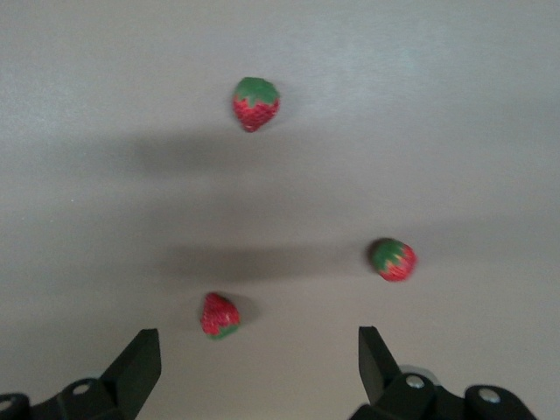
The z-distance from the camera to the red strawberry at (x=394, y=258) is ten inches.
